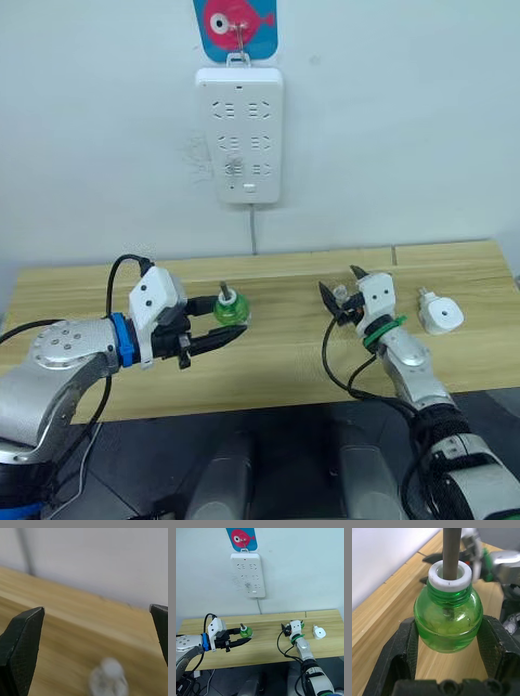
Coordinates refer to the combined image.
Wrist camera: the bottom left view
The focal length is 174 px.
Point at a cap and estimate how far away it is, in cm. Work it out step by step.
Location: (107, 682)
Opposite edges: (88, 678), (125, 678)
Span in the image = 125 - 88 = 37 px
Real span ~ 2.4 cm
Depth = focal length * real span / span in the image = 174 * 2.4 / 37 = 11.3 cm
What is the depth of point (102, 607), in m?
0.179
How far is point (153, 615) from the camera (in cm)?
9.3
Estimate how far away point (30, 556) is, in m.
0.250
